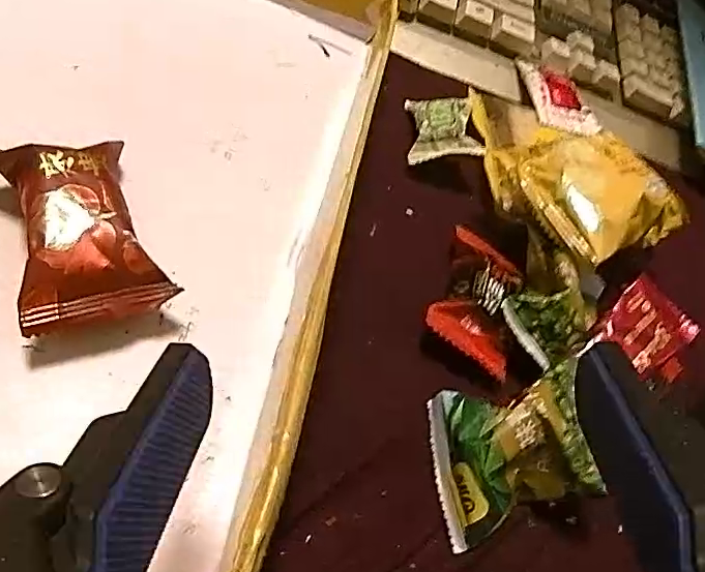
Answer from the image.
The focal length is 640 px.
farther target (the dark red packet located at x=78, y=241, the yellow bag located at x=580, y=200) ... the yellow bag
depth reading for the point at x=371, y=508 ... 7.5 in
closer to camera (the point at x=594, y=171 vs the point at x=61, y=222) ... the point at x=61, y=222
